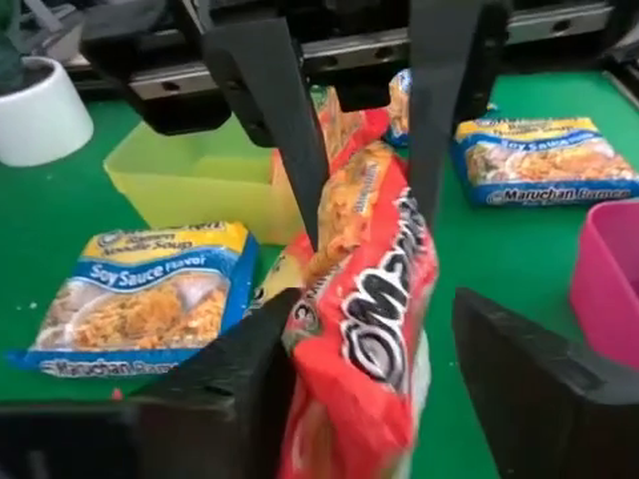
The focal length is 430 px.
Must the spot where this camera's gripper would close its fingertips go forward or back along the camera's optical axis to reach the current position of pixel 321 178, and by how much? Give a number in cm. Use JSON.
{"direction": "forward", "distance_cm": 2.0}

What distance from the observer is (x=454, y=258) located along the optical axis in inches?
12.46

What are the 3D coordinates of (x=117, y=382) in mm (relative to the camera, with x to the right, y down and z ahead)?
(-124, 88, 275)

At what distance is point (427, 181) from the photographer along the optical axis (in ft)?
0.398

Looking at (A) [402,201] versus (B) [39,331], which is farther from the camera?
(B) [39,331]

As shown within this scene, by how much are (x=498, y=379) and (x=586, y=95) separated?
495 mm

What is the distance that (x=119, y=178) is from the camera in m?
0.321

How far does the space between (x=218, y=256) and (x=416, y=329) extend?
22.5cm

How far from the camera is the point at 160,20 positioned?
141mm

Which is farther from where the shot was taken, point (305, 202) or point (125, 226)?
point (125, 226)

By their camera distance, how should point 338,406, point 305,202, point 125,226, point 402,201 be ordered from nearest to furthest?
point 338,406
point 402,201
point 305,202
point 125,226

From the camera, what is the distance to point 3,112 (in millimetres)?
417

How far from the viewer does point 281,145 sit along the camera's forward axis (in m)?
0.132

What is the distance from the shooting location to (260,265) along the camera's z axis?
0.329 meters

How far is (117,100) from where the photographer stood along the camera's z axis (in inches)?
21.45

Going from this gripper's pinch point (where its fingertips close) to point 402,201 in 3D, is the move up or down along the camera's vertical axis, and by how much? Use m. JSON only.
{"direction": "up", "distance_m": 0.027}

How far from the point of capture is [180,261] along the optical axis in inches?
11.29

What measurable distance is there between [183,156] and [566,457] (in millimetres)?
409

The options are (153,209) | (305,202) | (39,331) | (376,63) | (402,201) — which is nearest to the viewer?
(402,201)

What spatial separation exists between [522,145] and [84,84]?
0.513m

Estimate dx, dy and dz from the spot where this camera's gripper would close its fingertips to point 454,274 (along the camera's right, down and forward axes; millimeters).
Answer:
(80, 8, 197)

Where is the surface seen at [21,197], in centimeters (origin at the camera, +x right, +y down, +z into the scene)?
(-27.8, -3.9, 42.0)

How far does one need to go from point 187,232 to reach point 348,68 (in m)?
0.190

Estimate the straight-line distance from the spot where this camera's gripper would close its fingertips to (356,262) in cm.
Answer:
2.9

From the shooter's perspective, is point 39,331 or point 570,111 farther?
point 570,111

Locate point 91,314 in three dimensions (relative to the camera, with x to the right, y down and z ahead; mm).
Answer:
(-145, 48, 285)

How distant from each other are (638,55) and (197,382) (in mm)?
599
